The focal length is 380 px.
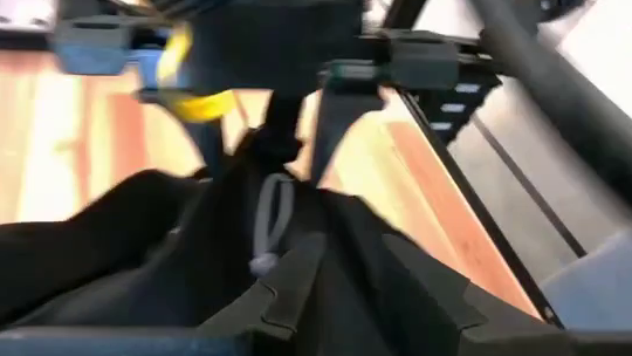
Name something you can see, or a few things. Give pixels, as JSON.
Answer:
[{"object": "grey zipper cord", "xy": [269, 226]}]

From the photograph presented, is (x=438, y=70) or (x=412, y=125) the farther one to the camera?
(x=412, y=125)

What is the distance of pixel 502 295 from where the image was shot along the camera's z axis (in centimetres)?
35.0

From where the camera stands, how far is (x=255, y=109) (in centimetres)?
42.0

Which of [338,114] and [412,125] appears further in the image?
[412,125]

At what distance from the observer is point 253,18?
12.3cm

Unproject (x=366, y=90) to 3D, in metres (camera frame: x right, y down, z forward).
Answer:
(0.024, -0.041, 0.180)

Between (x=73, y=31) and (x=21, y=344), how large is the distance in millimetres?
174

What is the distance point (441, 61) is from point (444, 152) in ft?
1.00

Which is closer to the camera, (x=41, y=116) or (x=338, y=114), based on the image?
(x=338, y=114)

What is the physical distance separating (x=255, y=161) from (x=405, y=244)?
6.31 inches

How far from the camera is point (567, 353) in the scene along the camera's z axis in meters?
0.04

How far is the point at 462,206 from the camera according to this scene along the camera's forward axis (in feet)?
1.35

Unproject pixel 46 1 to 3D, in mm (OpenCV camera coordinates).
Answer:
(-313, -204, 439)

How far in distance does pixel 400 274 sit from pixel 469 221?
13.59 inches

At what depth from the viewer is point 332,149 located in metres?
0.21

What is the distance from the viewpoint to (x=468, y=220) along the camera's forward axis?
0.40m

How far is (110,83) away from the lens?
0.39 m
